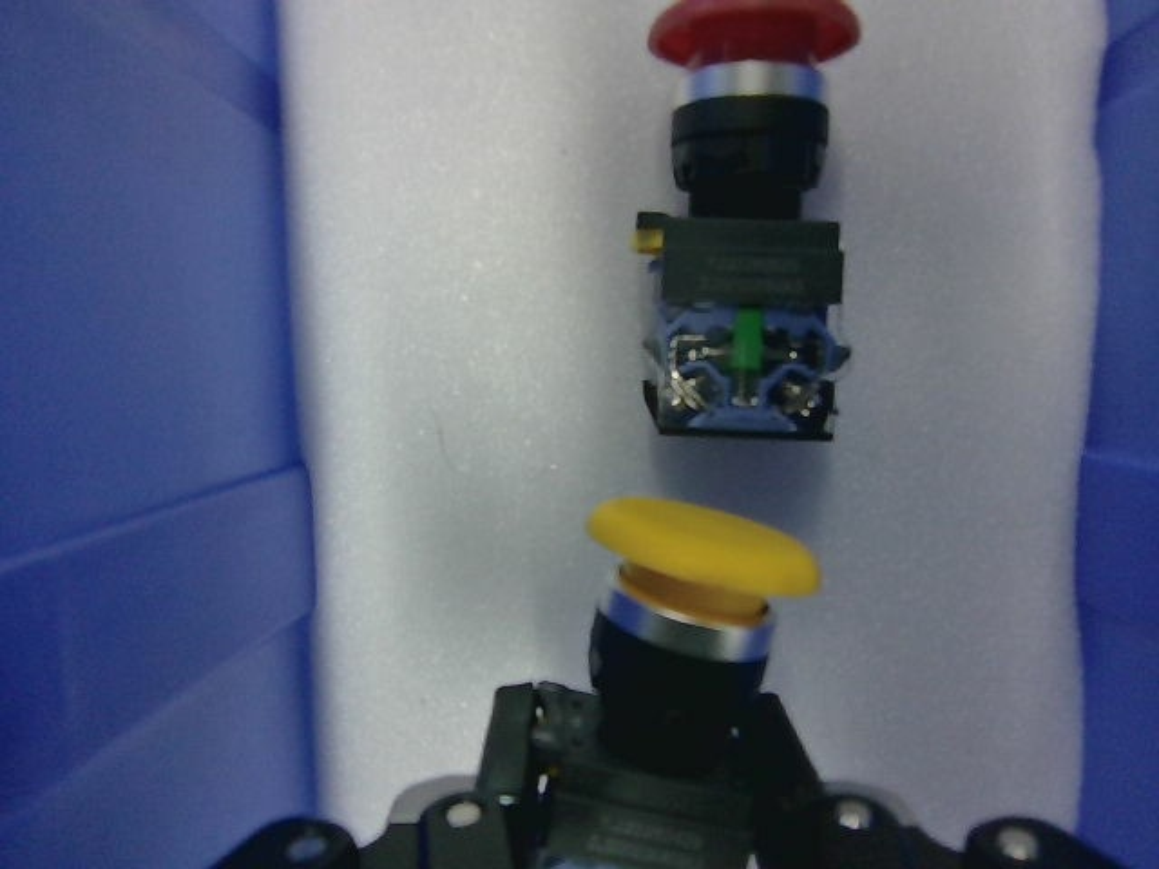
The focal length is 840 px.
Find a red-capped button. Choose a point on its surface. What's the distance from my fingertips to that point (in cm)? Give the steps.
Where the fingertips would meet: at (649, 739), depth ~ 16.0 cm
Red-capped button: at (694, 35), depth ~ 15.0 cm
Forward = object depth - fingertip depth = 15.0 - 16.0 = -1.0 cm
Right of the fingertips ~ 0.7 cm
Down from the fingertips ~ -13.0 cm
Straight-line distance = sqrt(forward**2 + right**2 + down**2) = sqrt((-1.0)**2 + 0.7**2 + (-13.0)**2) = 13.1 cm
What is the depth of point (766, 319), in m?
0.152
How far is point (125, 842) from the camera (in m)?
0.124
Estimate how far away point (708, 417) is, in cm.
15.5
